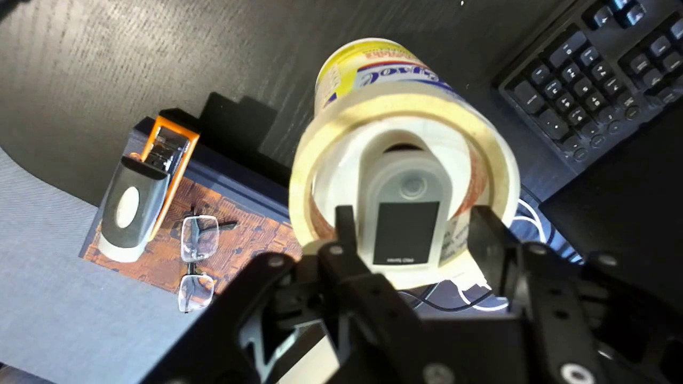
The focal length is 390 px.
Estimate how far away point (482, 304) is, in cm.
52.8
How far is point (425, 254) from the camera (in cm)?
17.9
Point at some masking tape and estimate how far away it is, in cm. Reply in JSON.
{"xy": [304, 181], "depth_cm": 16.7}
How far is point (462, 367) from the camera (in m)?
0.075
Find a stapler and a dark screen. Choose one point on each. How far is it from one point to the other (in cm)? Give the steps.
Stapler: pixel (140, 198), depth ≈ 27.2 cm
Dark screen: pixel (405, 232), depth ≈ 17.1 cm
Difference across the image ≈ 16.8 cm
Depth difference = 27.2 - 17.1 = 10.1 cm
Straight-line distance = √(difference across the image² + depth difference²) = √(16.8² + 10.1²) = 19.6 cm
